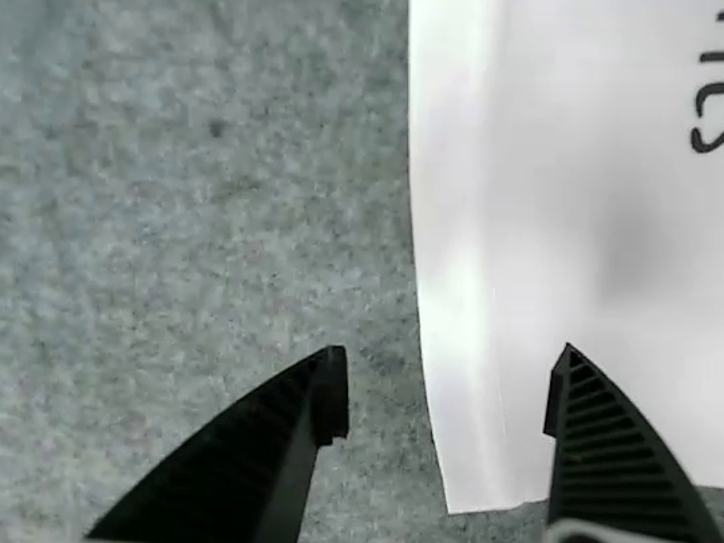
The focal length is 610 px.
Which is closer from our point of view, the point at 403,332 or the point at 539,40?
the point at 539,40

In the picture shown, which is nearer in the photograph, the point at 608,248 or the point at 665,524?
the point at 665,524

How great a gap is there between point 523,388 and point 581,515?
77 mm

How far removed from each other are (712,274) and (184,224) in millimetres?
126

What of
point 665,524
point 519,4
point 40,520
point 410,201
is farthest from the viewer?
point 40,520

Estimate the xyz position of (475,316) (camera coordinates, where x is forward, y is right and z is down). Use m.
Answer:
(0.144, 0.027, 0.011)

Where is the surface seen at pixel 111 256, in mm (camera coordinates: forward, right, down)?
(146, -59, -4)

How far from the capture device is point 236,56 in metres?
0.122

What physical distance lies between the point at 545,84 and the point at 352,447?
11.2cm

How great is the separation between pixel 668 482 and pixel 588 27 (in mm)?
84

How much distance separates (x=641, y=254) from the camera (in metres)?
0.144

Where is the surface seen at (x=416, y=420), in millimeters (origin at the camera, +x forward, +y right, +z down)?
(173, 16, 42)

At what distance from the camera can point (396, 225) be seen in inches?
5.55

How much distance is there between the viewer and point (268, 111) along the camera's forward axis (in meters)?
0.128

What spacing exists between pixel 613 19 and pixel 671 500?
88mm

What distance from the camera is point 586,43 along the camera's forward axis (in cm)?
12.0

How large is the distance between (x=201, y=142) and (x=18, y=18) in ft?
0.133

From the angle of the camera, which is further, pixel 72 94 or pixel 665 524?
pixel 72 94

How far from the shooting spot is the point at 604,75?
0.123 m

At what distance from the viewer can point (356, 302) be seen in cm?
15.2

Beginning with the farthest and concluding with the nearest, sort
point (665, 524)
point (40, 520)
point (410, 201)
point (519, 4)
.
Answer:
point (40, 520)
point (410, 201)
point (519, 4)
point (665, 524)

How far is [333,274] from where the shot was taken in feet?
0.486

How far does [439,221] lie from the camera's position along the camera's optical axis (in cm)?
13.6
